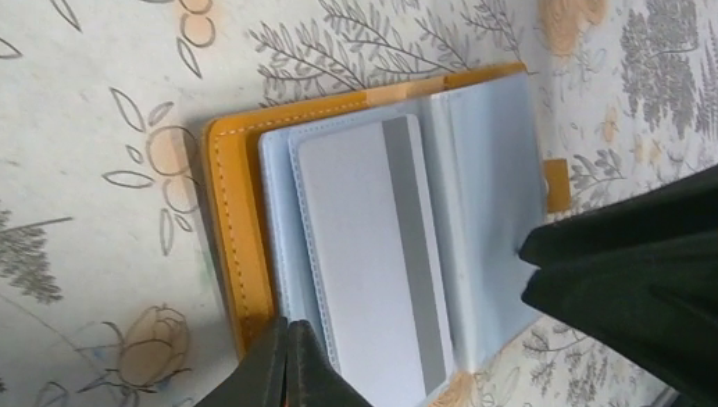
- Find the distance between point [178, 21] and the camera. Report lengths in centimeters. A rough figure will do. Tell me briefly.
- The picture puts point [178, 21] at a depth of 13 centimetres.
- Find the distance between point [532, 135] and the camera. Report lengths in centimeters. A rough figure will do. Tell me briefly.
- The picture puts point [532, 135] at a depth of 24 centimetres.
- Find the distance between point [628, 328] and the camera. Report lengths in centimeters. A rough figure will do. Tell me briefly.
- The picture puts point [628, 328] at a depth of 19 centimetres.
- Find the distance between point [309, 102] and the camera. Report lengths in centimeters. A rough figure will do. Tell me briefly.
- The picture puts point [309, 102] at a depth of 16 centimetres.
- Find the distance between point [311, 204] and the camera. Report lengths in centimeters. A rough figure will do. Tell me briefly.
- The picture puts point [311, 204] at a depth of 15 centimetres.
